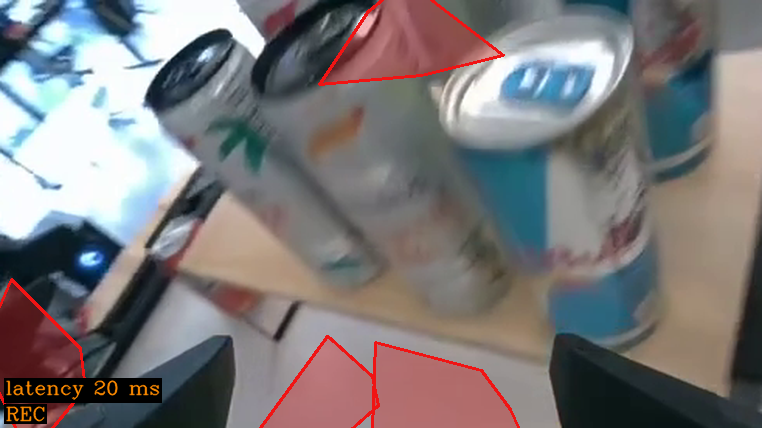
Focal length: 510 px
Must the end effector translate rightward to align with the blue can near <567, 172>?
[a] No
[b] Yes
b
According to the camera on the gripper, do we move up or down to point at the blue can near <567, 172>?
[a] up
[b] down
a
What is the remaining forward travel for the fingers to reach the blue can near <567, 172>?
2 inches.
